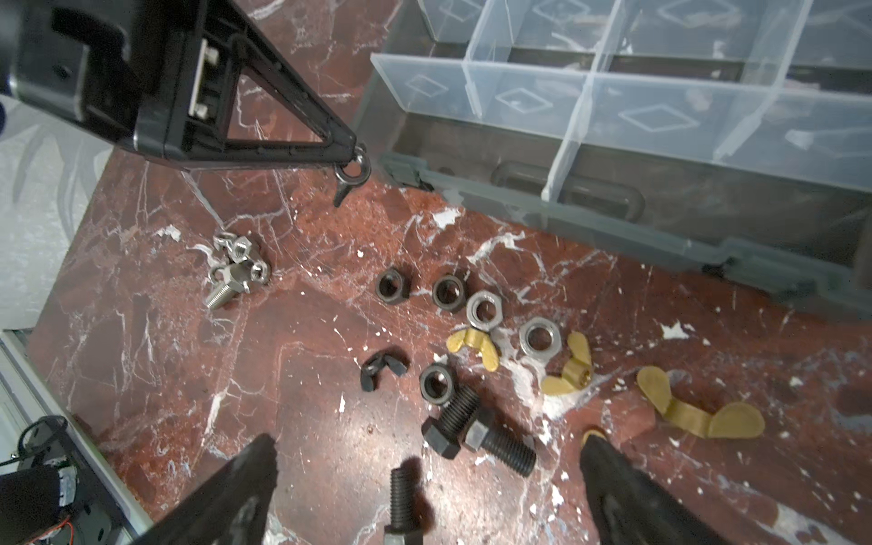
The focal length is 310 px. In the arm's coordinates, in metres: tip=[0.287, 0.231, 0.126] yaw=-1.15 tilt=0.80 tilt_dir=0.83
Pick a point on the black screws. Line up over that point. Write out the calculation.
Black screws: at (476, 434)
Going straight down, the gripper lands at: (487, 402)
Error right in the image ≈ -0.005 m
Error up in the image ≈ -0.014 m
Image right, in the arm's axes = (cos(yaw), sin(yaw)) = (cos(-1.15), sin(-1.15)) = (0.408, -0.913)
Image up, in the arm's axes = (-sin(yaw), cos(yaw)) = (0.913, 0.408)
Move = error right × image right + error up × image up = -0.005 × (0.408, -0.913) + (-0.014) × (0.913, 0.408) = (-0.015, -0.001) m
Target = tip + move = (0.287, 0.231) + (-0.015, -0.001) = (0.272, 0.230) m
Length of the move = √((-0.015)² + (-0.001)²) = 0.015 m
Lined up before the move (within 0.02 m)? 0.015 < 0.02, so yes
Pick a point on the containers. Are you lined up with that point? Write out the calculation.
Containers: at (519, 94)
Going straight down, the gripper lands at: (487, 402)
Error right in the image ≈ 0.036 m
Error up in the image ≈ 0.172 m
Image right, in the arm's axes = (cos(yaw), sin(yaw)) = (cos(-1.15), sin(-1.15)) = (0.408, -0.913)
Image up, in the arm's axes = (-sin(yaw), cos(yaw)) = (0.913, 0.408)
Move = error right × image right + error up × image up = 0.036 × (0.408, -0.913) + 0.172 × (0.913, 0.408) = (0.172, 0.037) m
Target = tip + move = (0.287, 0.231) + (0.172, 0.037) = (0.459, 0.268) m
Length of the move = √(0.172² + 0.037²) = 0.176 m
Lined up (within 0.02 m)? 0.176 ≥ 0.02, so no
